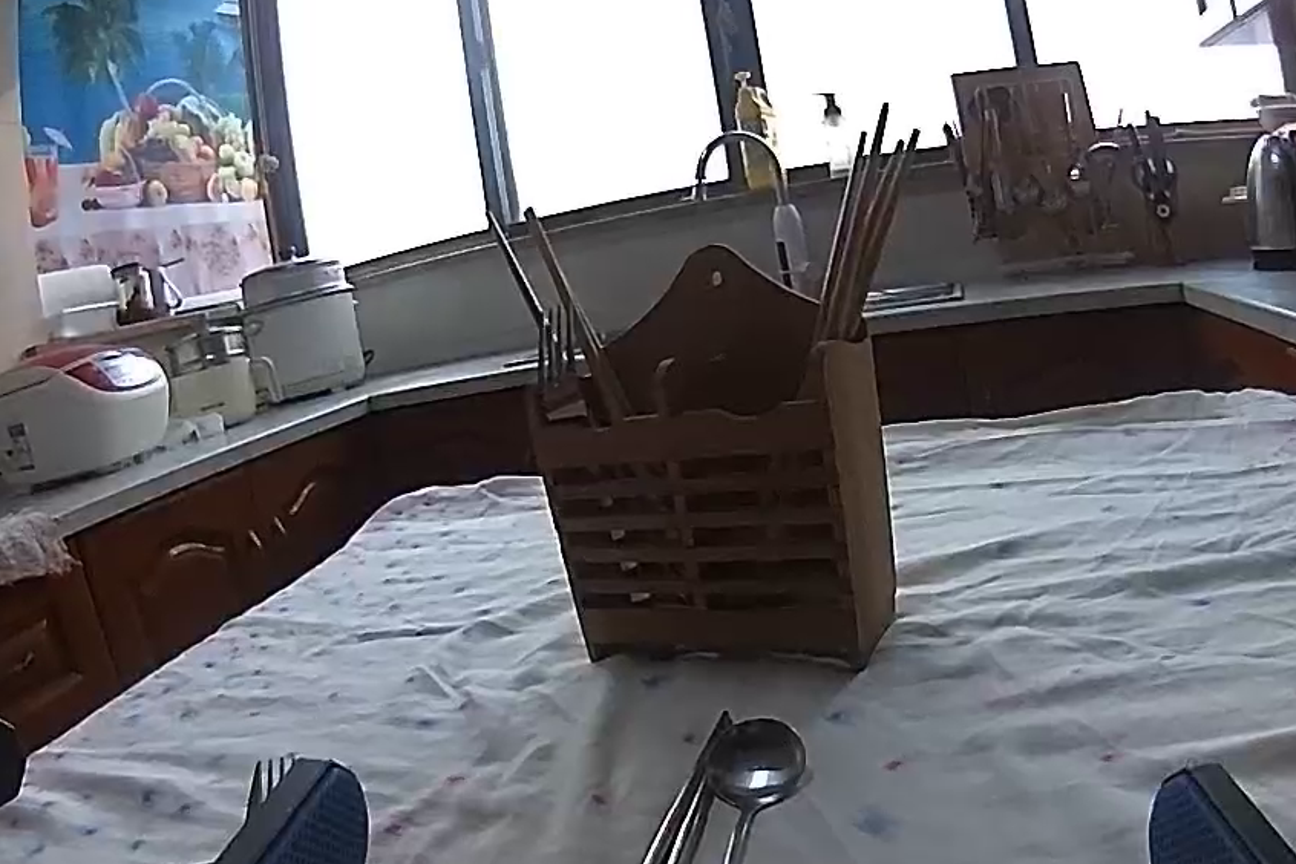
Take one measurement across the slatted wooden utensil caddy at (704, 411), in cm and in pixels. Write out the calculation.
Physical size ≈ 19.2 cm
Edges: (688, 258), (730, 653)
Size in the image = √((730 - 688)² + (653 - 258)²) = 397 px
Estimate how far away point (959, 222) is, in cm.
191.5
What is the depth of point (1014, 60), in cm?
195.4
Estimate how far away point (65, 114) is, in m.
1.578
